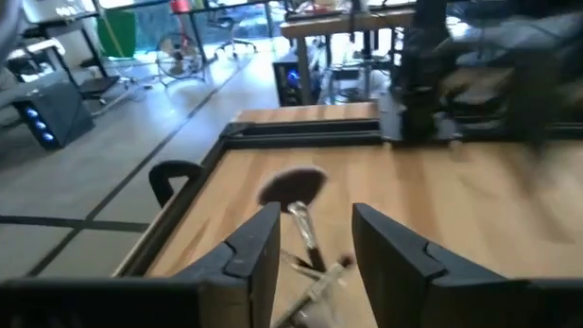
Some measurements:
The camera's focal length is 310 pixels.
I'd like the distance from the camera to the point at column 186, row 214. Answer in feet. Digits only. 1.5
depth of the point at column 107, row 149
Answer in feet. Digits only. 8.9
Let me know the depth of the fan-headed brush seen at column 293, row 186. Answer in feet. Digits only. 1.0
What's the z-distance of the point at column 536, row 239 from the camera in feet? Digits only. 1.1
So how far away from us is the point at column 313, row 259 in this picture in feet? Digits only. 1.0
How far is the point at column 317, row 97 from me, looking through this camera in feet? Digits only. 7.2
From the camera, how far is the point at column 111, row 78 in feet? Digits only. 12.4
